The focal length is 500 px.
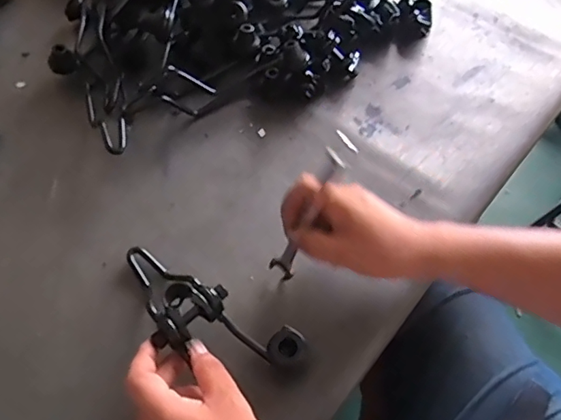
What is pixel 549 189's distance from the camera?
147.3 cm

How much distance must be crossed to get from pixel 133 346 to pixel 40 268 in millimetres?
133

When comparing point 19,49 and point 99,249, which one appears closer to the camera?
point 99,249

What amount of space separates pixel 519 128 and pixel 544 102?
0.07m

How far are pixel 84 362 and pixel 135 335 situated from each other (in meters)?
0.05

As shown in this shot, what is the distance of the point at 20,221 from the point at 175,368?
9.89 inches

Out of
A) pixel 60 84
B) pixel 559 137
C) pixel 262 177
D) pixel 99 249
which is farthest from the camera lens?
pixel 559 137

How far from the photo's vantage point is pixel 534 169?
4.925 feet

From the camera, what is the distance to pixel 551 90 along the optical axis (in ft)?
2.15

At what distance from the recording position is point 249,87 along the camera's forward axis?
2.047 feet

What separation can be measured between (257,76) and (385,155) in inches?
7.31

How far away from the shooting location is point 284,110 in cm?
61.4

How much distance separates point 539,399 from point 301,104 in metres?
0.42

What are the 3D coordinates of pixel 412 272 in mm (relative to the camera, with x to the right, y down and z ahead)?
(112, 54, 428)

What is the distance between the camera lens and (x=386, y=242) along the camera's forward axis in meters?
0.42

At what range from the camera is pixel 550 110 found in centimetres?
64.5

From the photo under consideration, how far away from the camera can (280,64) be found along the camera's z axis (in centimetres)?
60.9

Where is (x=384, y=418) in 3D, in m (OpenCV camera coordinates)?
(0.151, 0.305, 0.734)

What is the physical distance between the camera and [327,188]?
0.42m

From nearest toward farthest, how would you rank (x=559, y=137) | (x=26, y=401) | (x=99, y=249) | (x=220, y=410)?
1. (x=220, y=410)
2. (x=26, y=401)
3. (x=99, y=249)
4. (x=559, y=137)

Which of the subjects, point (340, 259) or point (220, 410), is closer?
point (220, 410)

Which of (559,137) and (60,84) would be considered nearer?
(60,84)

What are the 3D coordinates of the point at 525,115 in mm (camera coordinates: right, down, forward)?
(302, -117, 623)
